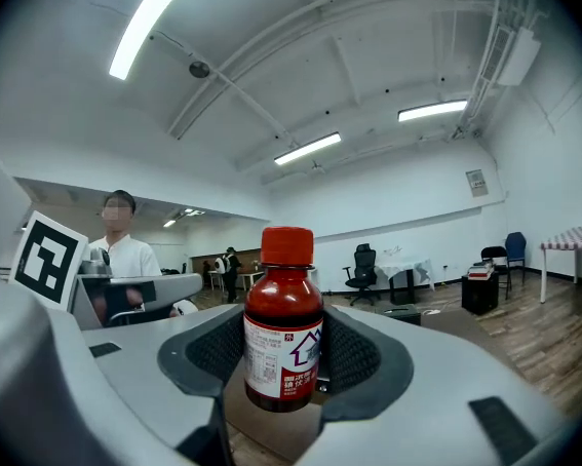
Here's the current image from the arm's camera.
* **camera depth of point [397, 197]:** 3.11m
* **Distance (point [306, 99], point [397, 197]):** 2.77m
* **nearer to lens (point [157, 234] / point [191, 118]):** point [191, 118]
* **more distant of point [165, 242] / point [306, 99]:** point [165, 242]
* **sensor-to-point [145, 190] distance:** 1.73m
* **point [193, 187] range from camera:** 2.49m
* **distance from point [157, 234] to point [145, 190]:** 5.63m
